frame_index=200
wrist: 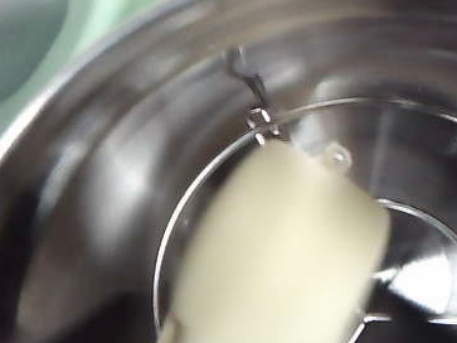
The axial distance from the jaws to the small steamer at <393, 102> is 1.8 centimetres.
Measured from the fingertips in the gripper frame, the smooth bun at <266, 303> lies 0.1 centimetres to the right, 1.2 centimetres up and 1.6 centimetres back.
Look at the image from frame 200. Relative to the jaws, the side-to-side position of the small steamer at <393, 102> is 2.9 centimetres to the right.
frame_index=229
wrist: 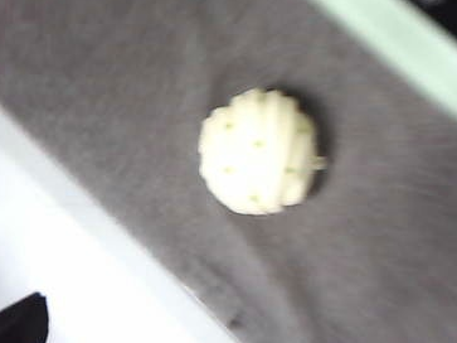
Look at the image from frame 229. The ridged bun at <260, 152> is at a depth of 24.7 centimetres.
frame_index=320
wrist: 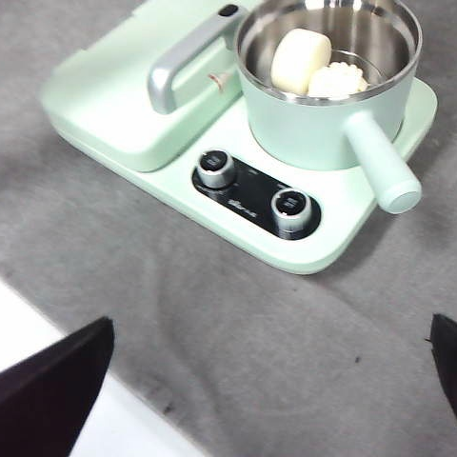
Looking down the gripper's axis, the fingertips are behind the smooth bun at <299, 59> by 30.9 centimetres.
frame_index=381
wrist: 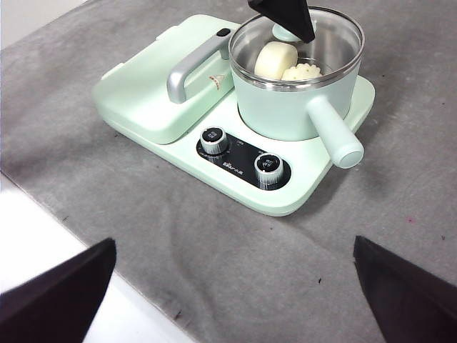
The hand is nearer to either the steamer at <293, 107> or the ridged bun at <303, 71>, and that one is the steamer.
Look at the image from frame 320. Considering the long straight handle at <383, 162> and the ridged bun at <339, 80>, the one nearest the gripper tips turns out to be the long straight handle.
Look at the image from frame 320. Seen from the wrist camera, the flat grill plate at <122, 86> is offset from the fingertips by 15.0 centimetres to the left.
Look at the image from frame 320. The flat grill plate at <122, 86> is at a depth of 43.3 centimetres.
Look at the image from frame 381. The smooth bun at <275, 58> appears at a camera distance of 40.6 centimetres.
